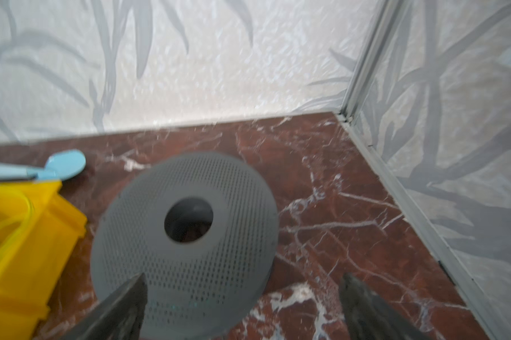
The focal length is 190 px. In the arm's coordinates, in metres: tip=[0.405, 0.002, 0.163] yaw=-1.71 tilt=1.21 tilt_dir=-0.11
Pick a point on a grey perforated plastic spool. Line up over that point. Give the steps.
Grey perforated plastic spool: at (209, 275)
Going straight down, the gripper lands at: (249, 323)
Offset right in the picture: about -0.034 m
Offset up in the picture: about 0.029 m
Picture right, in the arm's axes = (cos(yaw), sin(yaw)) = (cos(-1.71), sin(-1.71)) = (-0.139, -0.990)
Picture up, in the arm's axes = (-sin(yaw), cos(yaw)) = (0.990, -0.139)
Move = offset right * picture right + offset up * picture up = -0.034 * (-0.139, -0.990) + 0.029 * (0.990, -0.139) = (0.033, 0.030) m
New position = tip + move = (0.405, 0.002) + (0.033, 0.030) = (0.438, 0.032) m
Length of the move = sqrt(0.033^2 + 0.030^2) = 0.045 m
Lined up before the move (within 0.02 m)? 0.045 >= 0.02, so no
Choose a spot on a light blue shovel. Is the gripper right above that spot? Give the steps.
Light blue shovel: at (65, 164)
Going straight down, the gripper lands at: (249, 323)
Offset right in the picture: about -0.335 m
Offset up in the picture: about 0.226 m
Picture right, in the arm's axes = (cos(yaw), sin(yaw)) = (cos(-1.71), sin(-1.71)) = (-0.139, -0.990)
Picture up, in the arm's axes = (-sin(yaw), cos(yaw)) = (0.990, -0.139)
Move = offset right * picture right + offset up * picture up = -0.335 * (-0.139, -0.990) + 0.226 * (0.990, -0.139) = (0.270, 0.300) m
New position = tip + move = (0.405, 0.002) + (0.270, 0.300) = (0.675, 0.302) m
Length of the move = sqrt(0.270^2 + 0.300^2) = 0.404 m
Lined up (within 0.02 m)? 0.404 >= 0.02, so no
